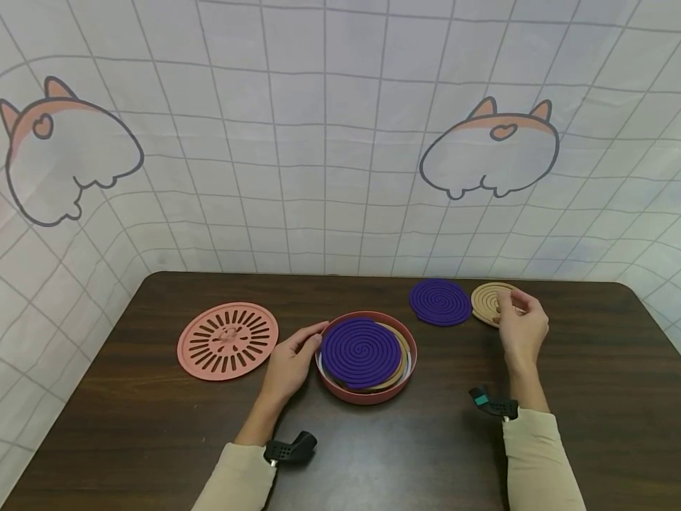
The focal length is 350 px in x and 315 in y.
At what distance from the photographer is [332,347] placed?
546 millimetres

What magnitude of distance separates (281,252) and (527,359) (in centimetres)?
46.9

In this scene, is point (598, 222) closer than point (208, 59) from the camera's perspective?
No

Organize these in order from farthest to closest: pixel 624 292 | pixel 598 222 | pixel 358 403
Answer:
pixel 624 292 > pixel 598 222 > pixel 358 403

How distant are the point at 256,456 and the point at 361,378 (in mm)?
168

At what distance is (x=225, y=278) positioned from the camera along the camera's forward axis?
75.0 centimetres

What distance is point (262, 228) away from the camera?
0.65m

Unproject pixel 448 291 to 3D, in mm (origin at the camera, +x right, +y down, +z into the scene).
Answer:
(216, 80, 692)

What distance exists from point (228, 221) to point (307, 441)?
0.41 meters

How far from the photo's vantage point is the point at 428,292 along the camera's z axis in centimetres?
68.9

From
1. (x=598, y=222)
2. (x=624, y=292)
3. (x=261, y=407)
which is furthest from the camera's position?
(x=624, y=292)

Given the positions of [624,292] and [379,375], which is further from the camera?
[624,292]

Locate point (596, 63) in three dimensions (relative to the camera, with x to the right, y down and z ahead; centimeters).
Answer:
(31.2, -26.1, 40.5)

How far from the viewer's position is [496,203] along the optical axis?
22.79 inches

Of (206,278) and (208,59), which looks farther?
(206,278)

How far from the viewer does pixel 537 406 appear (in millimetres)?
439

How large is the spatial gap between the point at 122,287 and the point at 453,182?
0.60 meters

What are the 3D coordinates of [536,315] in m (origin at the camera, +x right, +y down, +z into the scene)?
(0.292, 0.099, 0.502)

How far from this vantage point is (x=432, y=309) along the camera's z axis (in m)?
0.66

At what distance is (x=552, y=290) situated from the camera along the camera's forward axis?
28.64 inches

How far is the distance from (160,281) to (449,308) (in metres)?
0.57

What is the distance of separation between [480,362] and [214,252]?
21.50 inches

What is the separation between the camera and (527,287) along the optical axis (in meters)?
0.74
